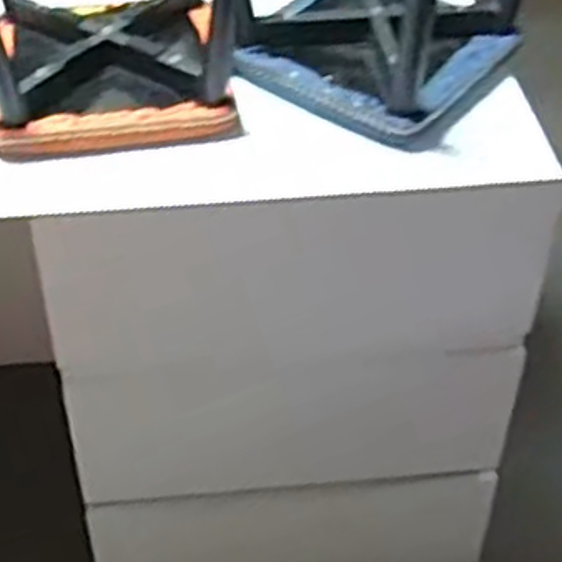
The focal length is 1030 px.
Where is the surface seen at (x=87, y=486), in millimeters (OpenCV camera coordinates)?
(-280, 294, 1508)

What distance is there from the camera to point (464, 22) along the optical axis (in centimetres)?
136.5

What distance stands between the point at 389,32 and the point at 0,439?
38.94 inches

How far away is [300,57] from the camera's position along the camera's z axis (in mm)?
1289

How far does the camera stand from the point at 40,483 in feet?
5.85

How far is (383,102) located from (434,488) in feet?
2.25

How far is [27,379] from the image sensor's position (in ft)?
5.86

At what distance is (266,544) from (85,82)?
798 mm

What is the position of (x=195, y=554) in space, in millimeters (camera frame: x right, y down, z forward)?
(-132, 416, 1619)

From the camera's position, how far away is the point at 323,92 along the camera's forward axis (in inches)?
49.02

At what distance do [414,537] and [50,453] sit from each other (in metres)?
0.62

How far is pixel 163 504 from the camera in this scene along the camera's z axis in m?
1.59

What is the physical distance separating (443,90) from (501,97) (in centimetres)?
12.3

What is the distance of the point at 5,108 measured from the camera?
1152 millimetres

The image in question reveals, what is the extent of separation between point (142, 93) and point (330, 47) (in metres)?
0.25

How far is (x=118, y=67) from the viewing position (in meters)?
1.26

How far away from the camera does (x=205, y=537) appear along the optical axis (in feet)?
5.32

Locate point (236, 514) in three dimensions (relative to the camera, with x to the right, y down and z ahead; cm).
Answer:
(-7.0, 36.0, 163.6)
